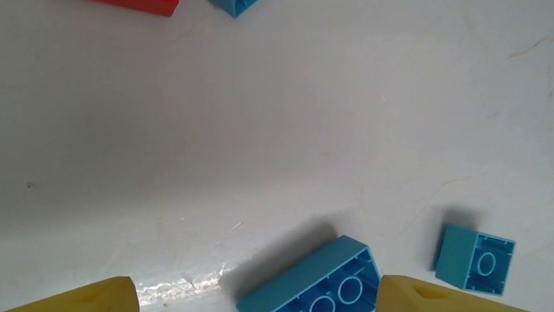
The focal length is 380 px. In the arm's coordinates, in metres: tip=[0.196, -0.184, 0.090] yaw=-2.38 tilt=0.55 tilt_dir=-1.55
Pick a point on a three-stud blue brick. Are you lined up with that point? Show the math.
Three-stud blue brick: at (312, 310)
Where the gripper would land: (190, 229)
Error right in the picture ≈ 0.049 m
Error up in the picture ≈ -0.037 m
Picture right, in the arm's axes = (cos(yaw), sin(yaw)) = (cos(-2.38), sin(-2.38)) = (-0.724, -0.690)
Picture up, in the arm's axes = (-sin(yaw), cos(yaw)) = (0.690, -0.724)
Move = error right · picture right + error up · picture up = 0.049 · (-0.724, -0.690) + (-0.037) · (0.690, -0.724) = (-0.061, -0.007) m
New position = tip + move = (0.196, -0.184) + (-0.061, -0.007) = (0.135, -0.191) m
Length of the move = √((-0.061)² + (-0.007)²) = 0.061 m
Lined up (within 0.02 m)? 0.061 ≥ 0.02, so no
